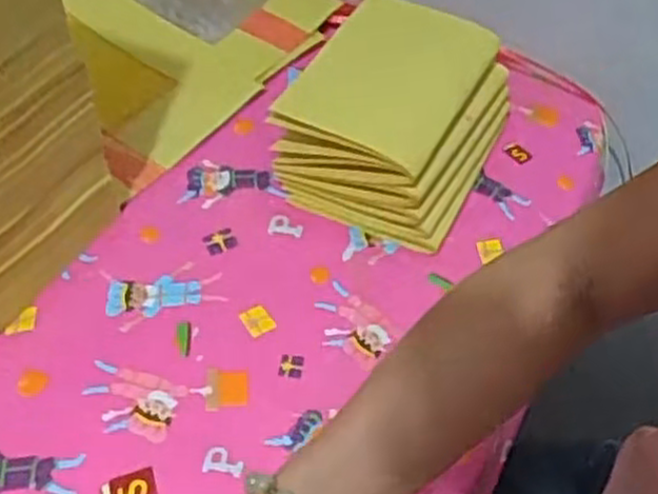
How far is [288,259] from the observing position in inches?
22.39

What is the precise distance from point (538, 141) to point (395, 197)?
6.50 inches

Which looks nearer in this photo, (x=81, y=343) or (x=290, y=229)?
(x=81, y=343)

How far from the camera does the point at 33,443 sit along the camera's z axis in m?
0.483

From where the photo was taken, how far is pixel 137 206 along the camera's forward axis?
1.955 feet

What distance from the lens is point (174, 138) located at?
649 mm

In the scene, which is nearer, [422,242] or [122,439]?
[122,439]

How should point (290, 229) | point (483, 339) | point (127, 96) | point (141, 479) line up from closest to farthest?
point (483, 339), point (141, 479), point (290, 229), point (127, 96)

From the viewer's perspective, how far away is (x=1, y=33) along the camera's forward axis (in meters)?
0.435

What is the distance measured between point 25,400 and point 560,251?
12.64 inches

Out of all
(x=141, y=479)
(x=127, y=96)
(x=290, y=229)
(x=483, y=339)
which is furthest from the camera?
(x=127, y=96)

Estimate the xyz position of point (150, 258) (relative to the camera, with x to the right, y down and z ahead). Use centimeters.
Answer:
(-11.9, 0.7, 57.0)

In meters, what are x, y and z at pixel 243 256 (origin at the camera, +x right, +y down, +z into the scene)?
(-0.057, 0.006, 0.572)

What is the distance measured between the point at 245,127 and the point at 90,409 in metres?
0.243

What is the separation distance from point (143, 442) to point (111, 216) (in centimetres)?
17.4

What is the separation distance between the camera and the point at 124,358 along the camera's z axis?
1.713 feet

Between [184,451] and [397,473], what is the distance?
0.556 ft

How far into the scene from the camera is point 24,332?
0.531m

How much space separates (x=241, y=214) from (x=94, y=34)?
0.230 m

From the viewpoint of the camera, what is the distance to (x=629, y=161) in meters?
0.685

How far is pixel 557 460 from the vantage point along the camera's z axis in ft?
2.094

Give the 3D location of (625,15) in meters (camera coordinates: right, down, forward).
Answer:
(0.233, -0.182, 0.630)

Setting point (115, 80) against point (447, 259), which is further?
point (115, 80)
